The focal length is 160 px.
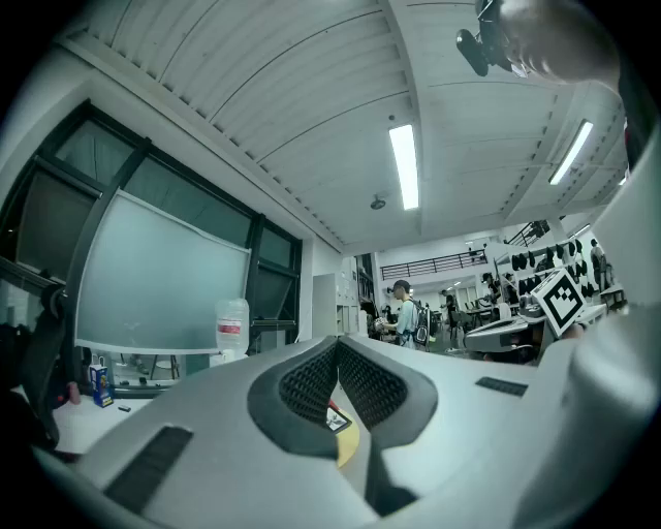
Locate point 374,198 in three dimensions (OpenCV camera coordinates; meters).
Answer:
(0.641, -0.980, 2.248)

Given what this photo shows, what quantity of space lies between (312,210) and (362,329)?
2.416 metres

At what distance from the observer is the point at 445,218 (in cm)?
258.2

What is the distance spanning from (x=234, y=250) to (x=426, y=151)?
2493mm

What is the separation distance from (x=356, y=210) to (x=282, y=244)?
1394mm

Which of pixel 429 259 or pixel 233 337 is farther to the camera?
pixel 429 259

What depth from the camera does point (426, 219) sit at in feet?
8.174

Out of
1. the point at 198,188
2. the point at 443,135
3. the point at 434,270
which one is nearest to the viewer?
the point at 443,135

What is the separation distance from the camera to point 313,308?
7.670 ft

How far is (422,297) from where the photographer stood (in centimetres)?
489.6

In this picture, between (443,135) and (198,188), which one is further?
(198,188)

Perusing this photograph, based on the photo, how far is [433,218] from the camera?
2.624 m

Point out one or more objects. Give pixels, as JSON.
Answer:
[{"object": "table", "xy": [348, 446]}]

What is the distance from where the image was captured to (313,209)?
249.5 centimetres

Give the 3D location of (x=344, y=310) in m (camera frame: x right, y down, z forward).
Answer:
(0.187, 0.744, 2.372)

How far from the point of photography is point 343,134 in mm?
1322

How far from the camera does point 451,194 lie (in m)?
1.989

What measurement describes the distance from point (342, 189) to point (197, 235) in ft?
6.140
